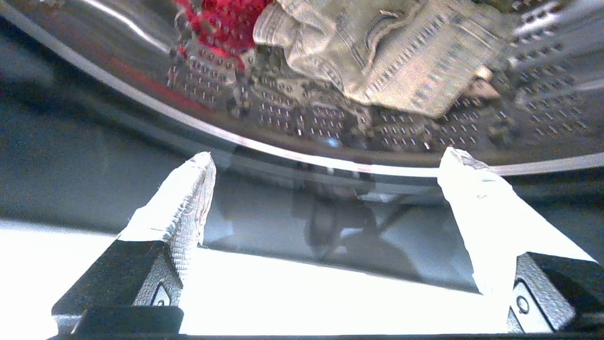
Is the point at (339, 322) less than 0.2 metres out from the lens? Nope
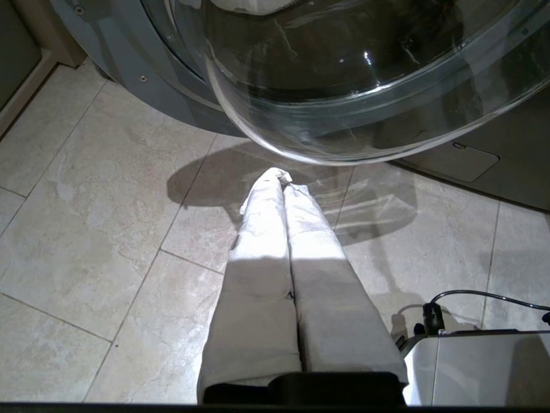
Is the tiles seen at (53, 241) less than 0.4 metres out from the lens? Nope
